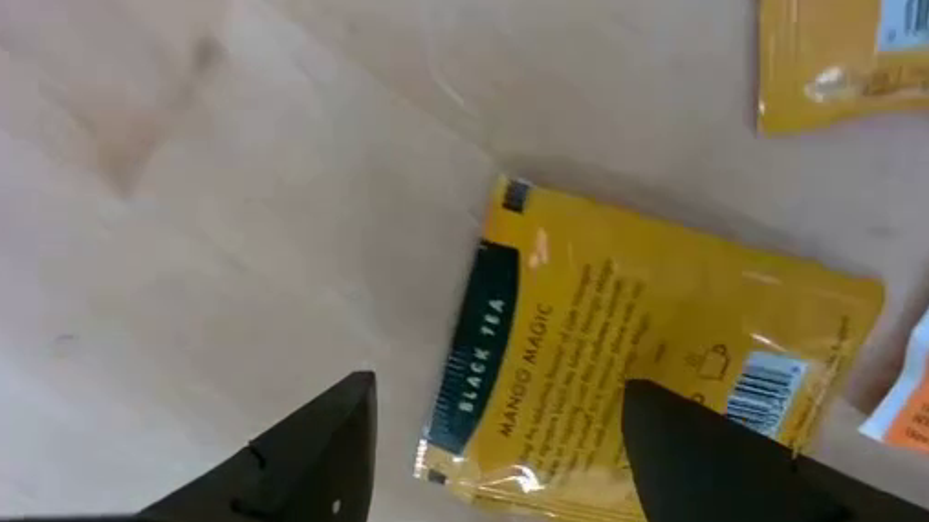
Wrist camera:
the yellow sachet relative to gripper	Right by 0.030m; up by 0.006m; forward by 0.006m.
